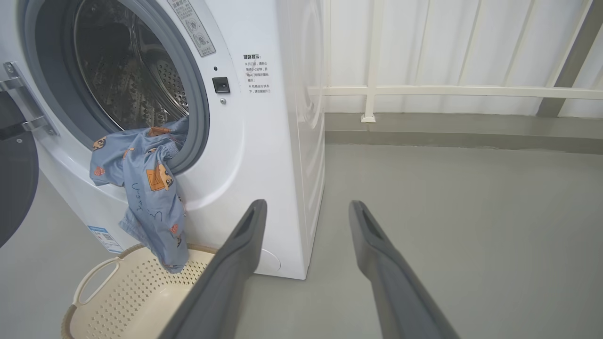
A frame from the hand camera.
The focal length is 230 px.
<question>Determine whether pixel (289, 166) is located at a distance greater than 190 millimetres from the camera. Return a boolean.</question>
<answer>True</answer>
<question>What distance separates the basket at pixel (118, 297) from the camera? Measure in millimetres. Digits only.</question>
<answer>490</answer>
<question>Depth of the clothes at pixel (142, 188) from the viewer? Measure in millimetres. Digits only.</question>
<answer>409</answer>
